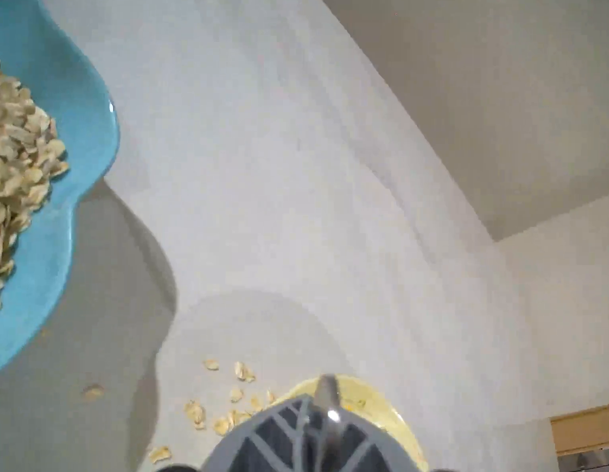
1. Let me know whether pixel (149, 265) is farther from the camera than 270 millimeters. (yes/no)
No
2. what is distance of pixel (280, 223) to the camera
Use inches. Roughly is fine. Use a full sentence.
Pixel (280, 223) is at a depth of 11 inches.
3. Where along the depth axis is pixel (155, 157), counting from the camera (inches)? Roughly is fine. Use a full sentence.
From the lens, pixel (155, 157) is about 9 inches away.
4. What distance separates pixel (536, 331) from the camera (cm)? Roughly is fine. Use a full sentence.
The depth of pixel (536, 331) is 97 centimeters.
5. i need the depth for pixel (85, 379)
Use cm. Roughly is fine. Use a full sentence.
Seen from the camera, pixel (85, 379) lies at a depth of 14 centimeters.
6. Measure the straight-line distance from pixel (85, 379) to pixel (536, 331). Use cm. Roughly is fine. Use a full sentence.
The real-world distance between pixel (85, 379) and pixel (536, 331) is approximately 111 centimeters.
